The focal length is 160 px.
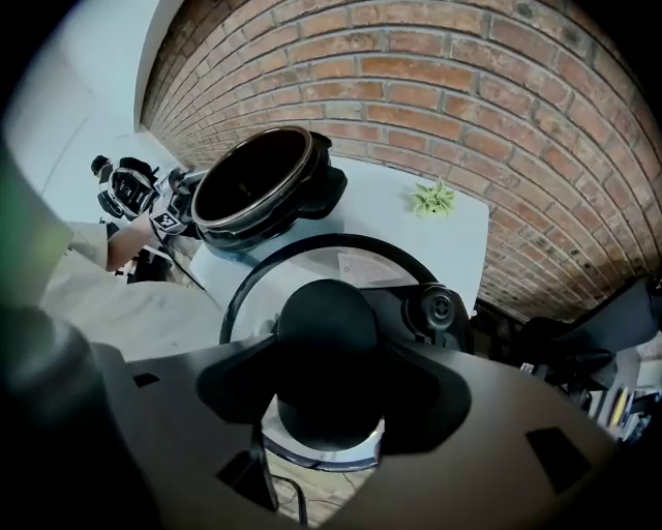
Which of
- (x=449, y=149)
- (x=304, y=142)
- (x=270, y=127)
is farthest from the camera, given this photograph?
(x=270, y=127)

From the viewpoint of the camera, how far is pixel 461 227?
0.314 m

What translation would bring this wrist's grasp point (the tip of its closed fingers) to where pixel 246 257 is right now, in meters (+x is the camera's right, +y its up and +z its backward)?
(-0.231, 0.061, -0.309)

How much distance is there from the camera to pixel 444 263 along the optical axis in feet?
0.982

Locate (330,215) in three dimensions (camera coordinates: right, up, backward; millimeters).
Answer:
(-1, 116, -402)

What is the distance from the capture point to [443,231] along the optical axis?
32.2 cm

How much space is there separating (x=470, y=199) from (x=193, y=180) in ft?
2.211

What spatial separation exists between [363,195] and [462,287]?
328 mm

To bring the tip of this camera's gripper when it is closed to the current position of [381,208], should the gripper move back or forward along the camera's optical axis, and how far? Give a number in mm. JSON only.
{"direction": "forward", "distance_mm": 271}

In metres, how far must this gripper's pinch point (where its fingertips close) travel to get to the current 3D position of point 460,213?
0.438

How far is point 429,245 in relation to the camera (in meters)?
0.319

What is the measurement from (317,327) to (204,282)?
1.723 ft

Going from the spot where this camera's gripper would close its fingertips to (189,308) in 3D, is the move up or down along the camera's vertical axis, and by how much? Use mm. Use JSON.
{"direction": "down", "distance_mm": 93}

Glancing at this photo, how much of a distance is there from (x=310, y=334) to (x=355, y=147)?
0.517 meters

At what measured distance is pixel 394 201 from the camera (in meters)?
0.376

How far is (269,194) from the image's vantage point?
6.04 inches

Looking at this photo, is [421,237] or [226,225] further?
[421,237]

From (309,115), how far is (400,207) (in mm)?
389

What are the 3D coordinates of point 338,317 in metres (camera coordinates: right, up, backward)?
(0.005, -0.035, -0.094)

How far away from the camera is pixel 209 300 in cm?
39.4

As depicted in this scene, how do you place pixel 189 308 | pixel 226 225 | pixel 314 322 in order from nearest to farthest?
pixel 314 322, pixel 226 225, pixel 189 308

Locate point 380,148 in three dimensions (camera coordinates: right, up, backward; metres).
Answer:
(0.139, 0.315, -0.380)

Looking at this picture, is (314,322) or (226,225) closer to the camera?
(314,322)

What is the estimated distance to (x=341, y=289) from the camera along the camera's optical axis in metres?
0.098

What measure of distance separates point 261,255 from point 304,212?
282 mm

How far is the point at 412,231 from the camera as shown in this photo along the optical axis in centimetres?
33.9

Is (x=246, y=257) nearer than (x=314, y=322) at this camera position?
No
